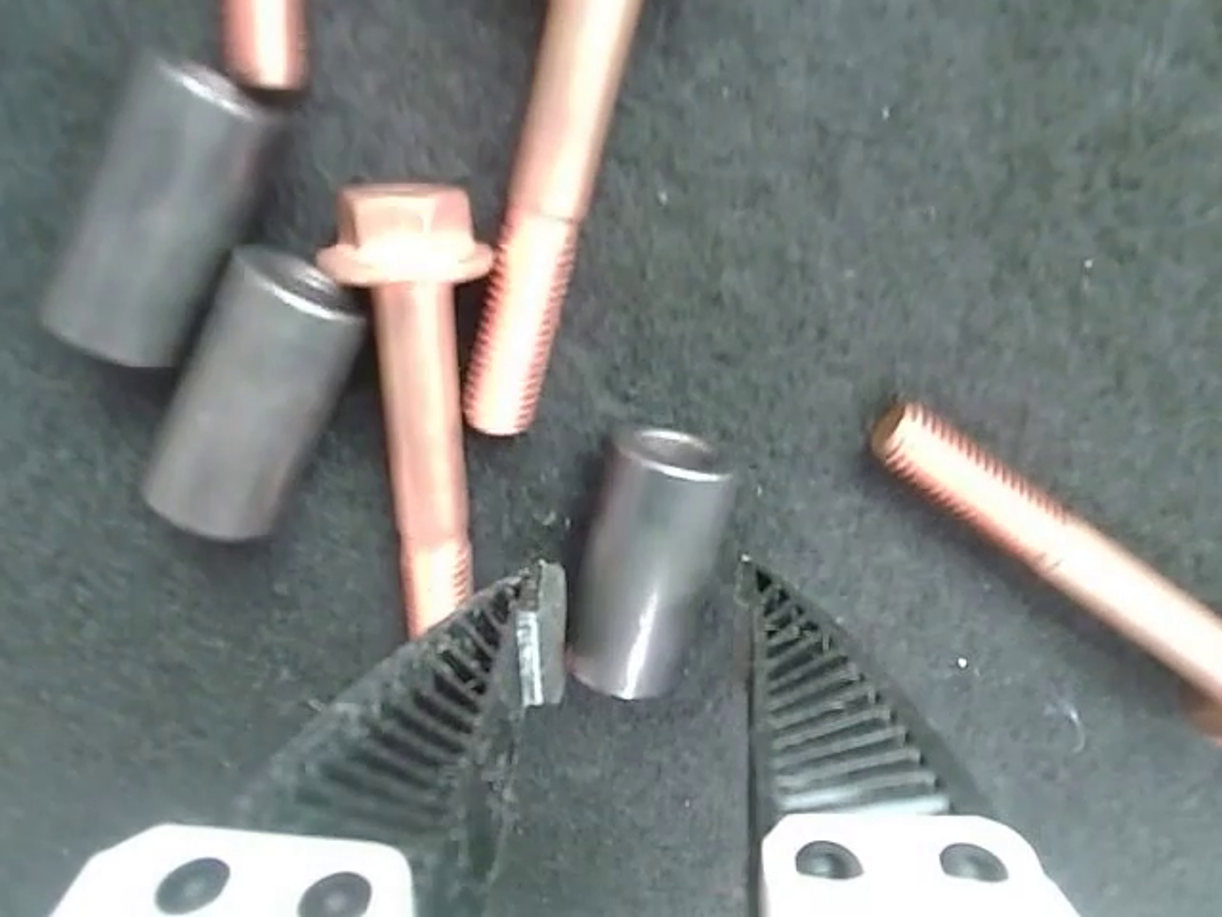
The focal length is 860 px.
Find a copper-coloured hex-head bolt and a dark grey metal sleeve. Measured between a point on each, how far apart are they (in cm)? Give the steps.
Copper-coloured hex-head bolt: at (422, 409), depth ≈ 11.8 cm
Dark grey metal sleeve: at (650, 558), depth ≈ 12.3 cm
Difference in the image plane ≈ 3.8 cm
Depth difference = 12.3 - 11.8 = 0.5 cm
Straight-line distance = sqrt(difference in the image plane^2 + depth difference^2) = sqrt(3.8^2 + 0.5^2) = 3.8 cm
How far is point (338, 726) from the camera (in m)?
0.094
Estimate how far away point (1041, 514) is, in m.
0.128
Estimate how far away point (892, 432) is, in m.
0.126
